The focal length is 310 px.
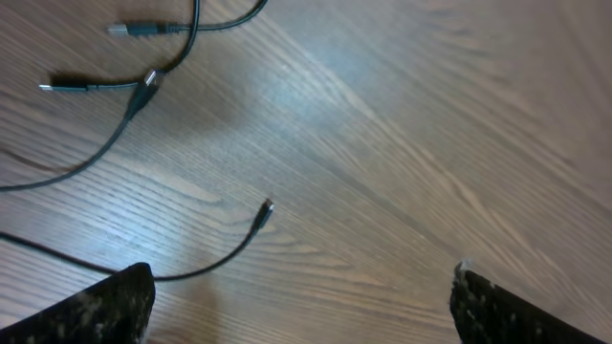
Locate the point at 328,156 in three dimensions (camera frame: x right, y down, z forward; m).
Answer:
(0.022, -0.017, 0.320)

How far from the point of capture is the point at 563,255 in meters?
0.50

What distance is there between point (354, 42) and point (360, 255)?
0.24m

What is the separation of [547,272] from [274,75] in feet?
1.77

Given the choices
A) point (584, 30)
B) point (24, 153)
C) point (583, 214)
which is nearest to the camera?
point (24, 153)

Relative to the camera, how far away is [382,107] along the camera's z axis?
0.32 metres

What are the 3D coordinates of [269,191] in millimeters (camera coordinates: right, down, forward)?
(-38, 19, 316)

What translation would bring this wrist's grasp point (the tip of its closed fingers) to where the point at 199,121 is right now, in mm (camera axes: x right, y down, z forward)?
(-94, -79, 179)

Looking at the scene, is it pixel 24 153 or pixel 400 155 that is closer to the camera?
pixel 24 153

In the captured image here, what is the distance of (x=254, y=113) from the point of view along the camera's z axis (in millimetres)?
285

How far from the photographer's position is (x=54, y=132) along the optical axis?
24.7 cm

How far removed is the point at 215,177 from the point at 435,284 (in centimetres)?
33.9

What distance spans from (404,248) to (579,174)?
0.927 ft

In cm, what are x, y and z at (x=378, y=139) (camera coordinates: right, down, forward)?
(7.5, -3.5, 32.9)

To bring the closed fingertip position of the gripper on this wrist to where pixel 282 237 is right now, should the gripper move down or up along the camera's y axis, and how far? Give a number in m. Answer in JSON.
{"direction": "down", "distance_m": 0.037}

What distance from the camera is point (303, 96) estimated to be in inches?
11.45

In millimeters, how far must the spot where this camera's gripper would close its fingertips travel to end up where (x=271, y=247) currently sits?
252

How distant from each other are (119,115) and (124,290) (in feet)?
0.72

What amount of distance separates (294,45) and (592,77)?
381 millimetres

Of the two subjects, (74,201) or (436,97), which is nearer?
(74,201)

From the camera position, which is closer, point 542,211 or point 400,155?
point 400,155

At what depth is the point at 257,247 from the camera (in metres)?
0.34

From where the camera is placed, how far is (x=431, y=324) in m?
0.47

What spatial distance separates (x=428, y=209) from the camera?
0.38m

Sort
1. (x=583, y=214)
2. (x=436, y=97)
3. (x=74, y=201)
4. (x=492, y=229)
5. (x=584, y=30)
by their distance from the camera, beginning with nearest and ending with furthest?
(x=74, y=201)
(x=436, y=97)
(x=584, y=30)
(x=492, y=229)
(x=583, y=214)

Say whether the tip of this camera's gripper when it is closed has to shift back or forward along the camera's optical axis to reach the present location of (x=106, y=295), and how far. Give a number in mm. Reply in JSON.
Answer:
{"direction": "back", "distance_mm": 22}

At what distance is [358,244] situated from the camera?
37.2cm
